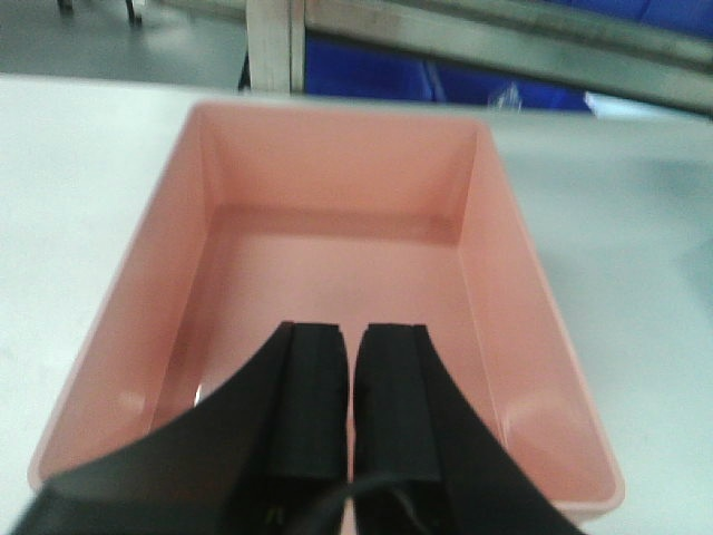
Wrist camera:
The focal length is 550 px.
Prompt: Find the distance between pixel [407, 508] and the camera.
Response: roughly 2.7in

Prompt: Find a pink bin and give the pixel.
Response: [335, 256]

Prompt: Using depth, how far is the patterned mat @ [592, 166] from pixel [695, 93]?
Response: can't see any patterned mat

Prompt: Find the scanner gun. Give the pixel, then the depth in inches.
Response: no scanner gun in this image

